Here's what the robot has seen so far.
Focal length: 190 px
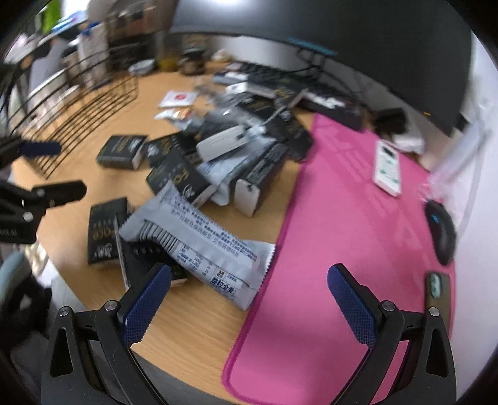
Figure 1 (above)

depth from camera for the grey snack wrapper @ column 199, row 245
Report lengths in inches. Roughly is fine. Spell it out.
Five inches
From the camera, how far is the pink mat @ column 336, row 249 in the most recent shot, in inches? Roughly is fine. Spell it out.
Seven inches
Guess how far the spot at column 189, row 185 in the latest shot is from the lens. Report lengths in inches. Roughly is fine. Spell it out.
Six inches
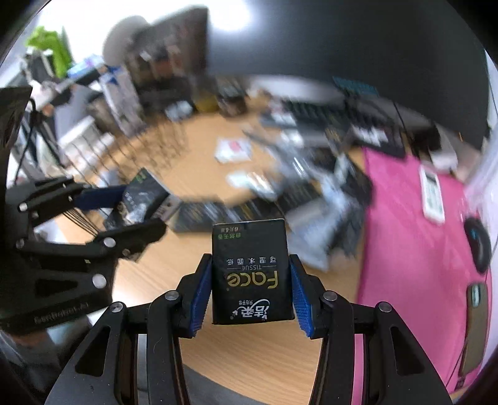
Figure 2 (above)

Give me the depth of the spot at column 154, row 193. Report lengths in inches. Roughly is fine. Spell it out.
Five inches
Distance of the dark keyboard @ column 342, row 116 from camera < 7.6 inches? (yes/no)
No
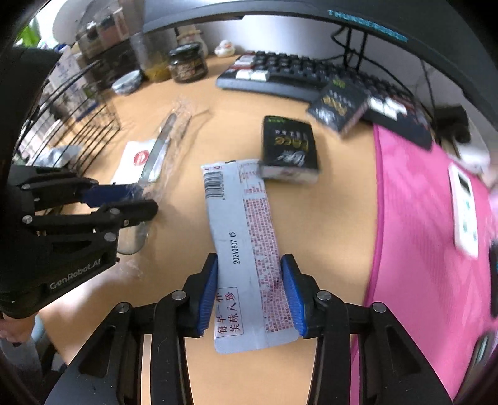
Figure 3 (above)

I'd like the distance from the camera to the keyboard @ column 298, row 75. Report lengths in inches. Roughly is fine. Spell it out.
Eight inches
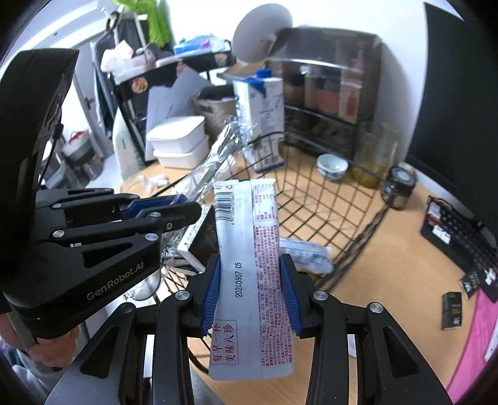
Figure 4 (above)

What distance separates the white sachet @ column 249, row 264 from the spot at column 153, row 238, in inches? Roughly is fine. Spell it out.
Two inches
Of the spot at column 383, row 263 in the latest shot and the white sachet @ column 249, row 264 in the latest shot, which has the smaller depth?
The white sachet @ column 249, row 264 in the latest shot
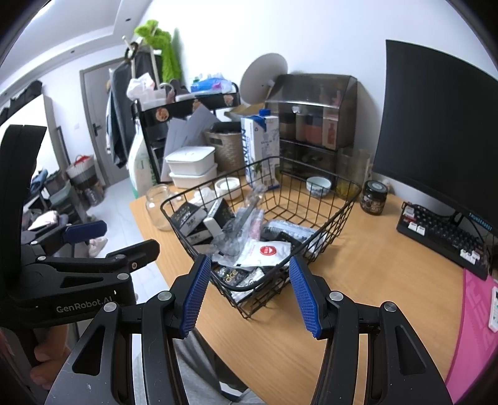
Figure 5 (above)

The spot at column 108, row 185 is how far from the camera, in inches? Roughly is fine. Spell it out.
One hundred four inches
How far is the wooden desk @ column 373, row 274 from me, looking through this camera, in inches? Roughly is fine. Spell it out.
Eleven inches
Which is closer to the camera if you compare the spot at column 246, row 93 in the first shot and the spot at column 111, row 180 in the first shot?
The spot at column 111, row 180 in the first shot
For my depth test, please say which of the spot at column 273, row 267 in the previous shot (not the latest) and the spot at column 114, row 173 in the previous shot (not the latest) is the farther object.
The spot at column 114, row 173 in the previous shot (not the latest)
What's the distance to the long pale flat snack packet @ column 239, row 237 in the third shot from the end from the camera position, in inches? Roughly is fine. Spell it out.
Five inches
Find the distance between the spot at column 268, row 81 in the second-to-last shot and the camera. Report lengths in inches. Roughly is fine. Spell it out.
Eleven inches
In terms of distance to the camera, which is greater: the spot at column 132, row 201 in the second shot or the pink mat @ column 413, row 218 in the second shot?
The pink mat @ column 413, row 218 in the second shot
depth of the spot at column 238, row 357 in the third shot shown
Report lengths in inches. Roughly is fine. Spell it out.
Four inches
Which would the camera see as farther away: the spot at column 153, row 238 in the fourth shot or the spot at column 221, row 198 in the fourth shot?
The spot at column 221, row 198 in the fourth shot
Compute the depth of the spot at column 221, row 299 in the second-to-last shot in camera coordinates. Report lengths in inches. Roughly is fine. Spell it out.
Four inches
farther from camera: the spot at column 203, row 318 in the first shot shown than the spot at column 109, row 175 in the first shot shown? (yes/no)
No
